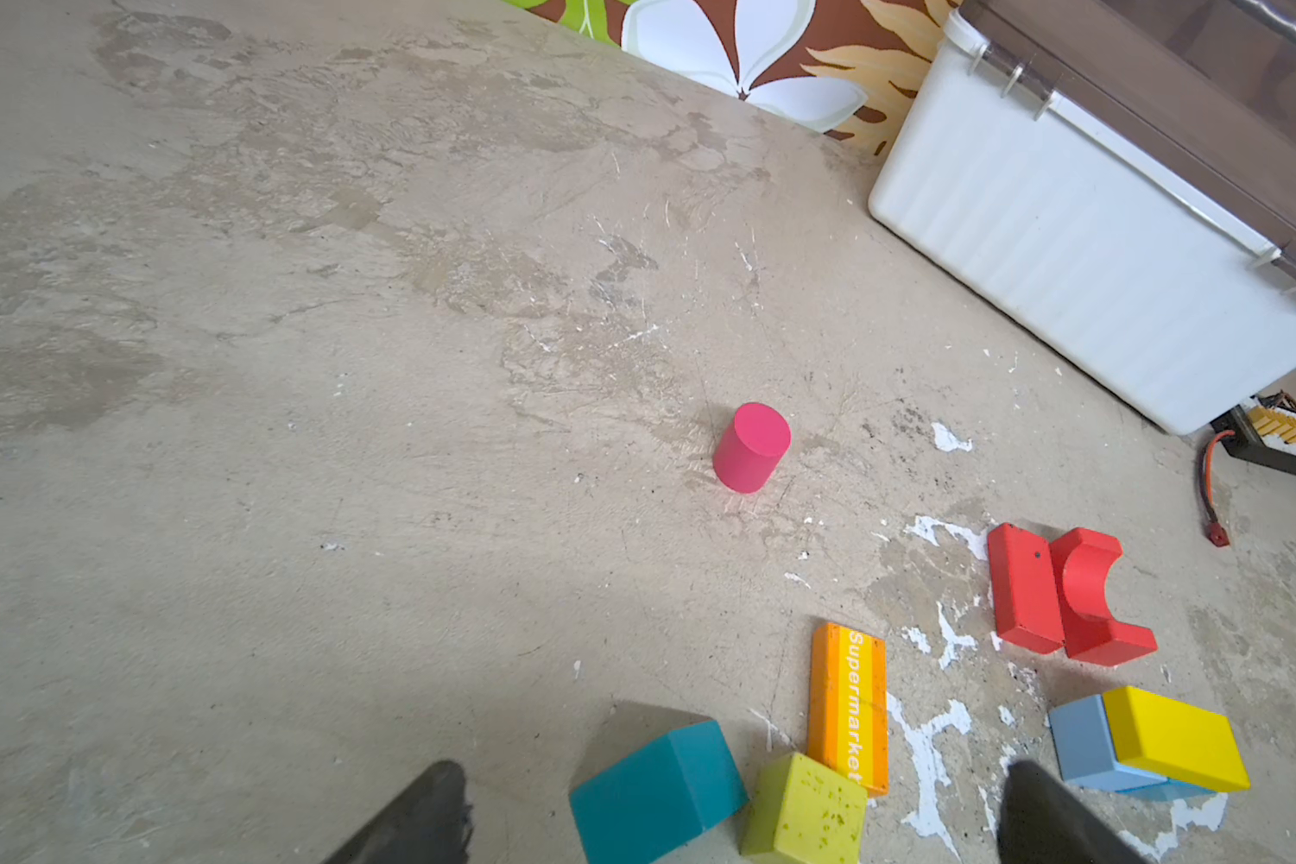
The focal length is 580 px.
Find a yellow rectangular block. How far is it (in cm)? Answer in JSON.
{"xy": [1175, 736], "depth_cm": 24.6}
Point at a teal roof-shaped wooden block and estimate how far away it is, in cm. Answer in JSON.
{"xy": [654, 799], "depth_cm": 18.4}
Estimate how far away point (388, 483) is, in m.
0.228
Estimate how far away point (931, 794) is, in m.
0.240
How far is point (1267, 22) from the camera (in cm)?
32.0
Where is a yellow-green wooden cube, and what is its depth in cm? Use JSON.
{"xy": [806, 823], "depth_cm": 18.8}
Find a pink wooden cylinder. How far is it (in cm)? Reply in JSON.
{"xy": [752, 447], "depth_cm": 26.4}
